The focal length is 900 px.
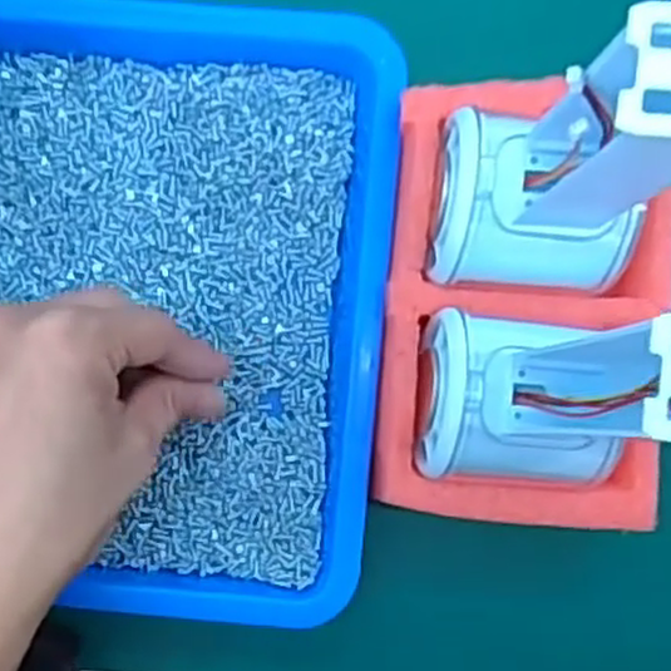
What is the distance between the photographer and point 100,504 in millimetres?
250

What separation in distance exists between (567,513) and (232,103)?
0.19 meters

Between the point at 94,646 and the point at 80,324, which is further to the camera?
the point at 94,646

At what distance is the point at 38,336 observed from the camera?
24.3 cm

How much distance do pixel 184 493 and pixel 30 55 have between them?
17.4 centimetres

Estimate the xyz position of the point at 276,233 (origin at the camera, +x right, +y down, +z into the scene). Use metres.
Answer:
(-0.024, -0.038, 0.345)

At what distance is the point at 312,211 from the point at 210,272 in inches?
1.76

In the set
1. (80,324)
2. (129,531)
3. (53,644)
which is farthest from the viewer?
(129,531)

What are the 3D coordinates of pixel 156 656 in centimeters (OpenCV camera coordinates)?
(-7.0, 12.6, 33.5)

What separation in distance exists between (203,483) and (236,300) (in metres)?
0.07

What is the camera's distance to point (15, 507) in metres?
0.23

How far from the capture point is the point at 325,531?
0.33 metres

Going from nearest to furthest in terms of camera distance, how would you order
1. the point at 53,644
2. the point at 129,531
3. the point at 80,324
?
1. the point at 80,324
2. the point at 53,644
3. the point at 129,531

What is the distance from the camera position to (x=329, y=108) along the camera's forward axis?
34.5cm

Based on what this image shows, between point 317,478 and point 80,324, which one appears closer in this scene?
point 80,324

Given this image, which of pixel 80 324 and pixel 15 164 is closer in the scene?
pixel 80 324

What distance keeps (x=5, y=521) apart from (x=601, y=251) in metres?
0.20

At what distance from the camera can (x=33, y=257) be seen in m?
0.33

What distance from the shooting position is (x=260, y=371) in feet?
1.12

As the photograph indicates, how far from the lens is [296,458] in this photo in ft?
1.10

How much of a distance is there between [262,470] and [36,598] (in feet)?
0.37

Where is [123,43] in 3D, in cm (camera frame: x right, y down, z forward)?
(-8.0, -10.8, 33.8)

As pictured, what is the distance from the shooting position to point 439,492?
0.31 meters
